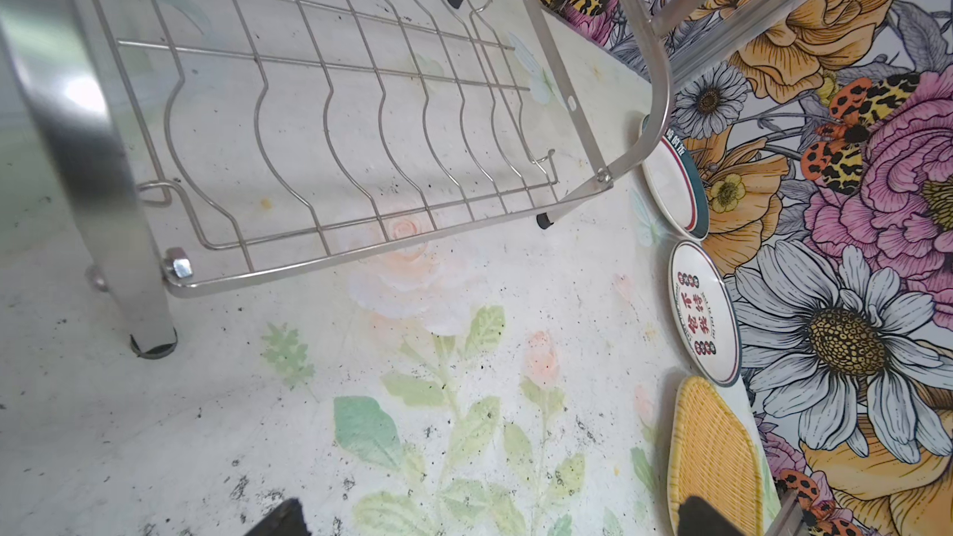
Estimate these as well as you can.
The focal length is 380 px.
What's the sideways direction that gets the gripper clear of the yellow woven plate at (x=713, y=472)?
left
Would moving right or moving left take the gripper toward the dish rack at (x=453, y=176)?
left
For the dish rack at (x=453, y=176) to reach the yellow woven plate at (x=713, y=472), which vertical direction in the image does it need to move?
down
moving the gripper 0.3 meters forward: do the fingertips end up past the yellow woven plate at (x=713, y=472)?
yep
